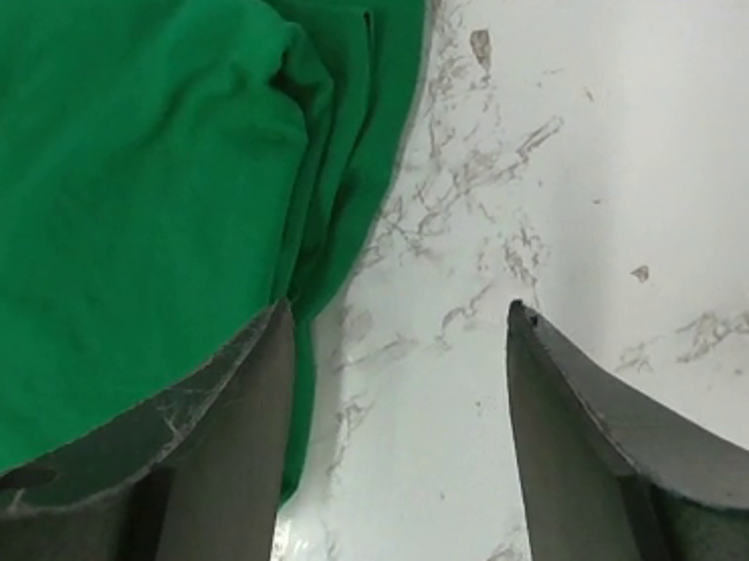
Tell me the gap between the fingertips and the green cloth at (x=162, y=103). A rough figure will do. About 15 centimetres
